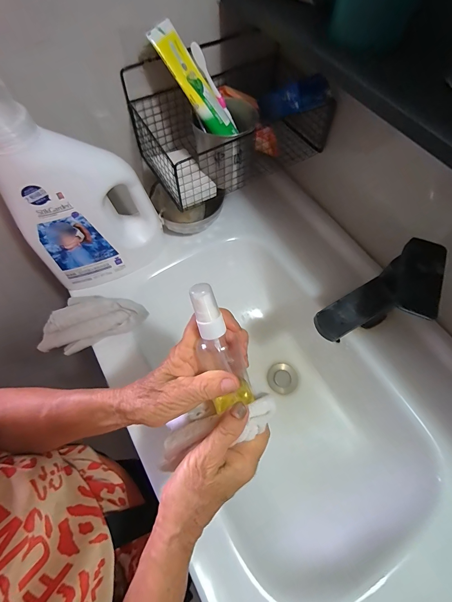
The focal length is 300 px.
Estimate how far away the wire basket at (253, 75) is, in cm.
45.6
